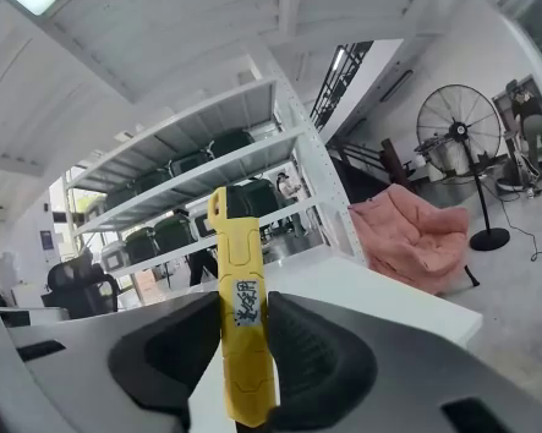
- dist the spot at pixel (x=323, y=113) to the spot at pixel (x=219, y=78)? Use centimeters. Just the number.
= 505
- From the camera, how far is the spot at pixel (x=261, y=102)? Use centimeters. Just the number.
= 136
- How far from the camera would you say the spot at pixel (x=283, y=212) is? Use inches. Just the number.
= 43
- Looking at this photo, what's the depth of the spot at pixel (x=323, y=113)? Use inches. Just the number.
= 227
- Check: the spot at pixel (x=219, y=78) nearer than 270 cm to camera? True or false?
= True.
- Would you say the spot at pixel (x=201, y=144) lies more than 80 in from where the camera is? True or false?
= False.
